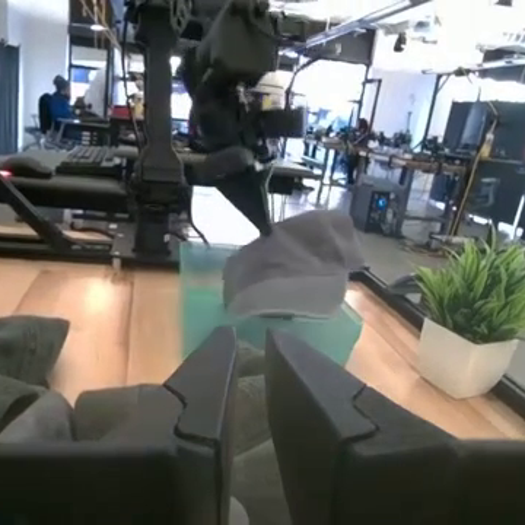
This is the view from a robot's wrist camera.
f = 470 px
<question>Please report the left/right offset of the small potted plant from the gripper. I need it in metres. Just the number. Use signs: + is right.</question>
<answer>0.251</answer>
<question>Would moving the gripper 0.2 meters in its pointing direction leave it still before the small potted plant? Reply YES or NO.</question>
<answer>YES</answer>
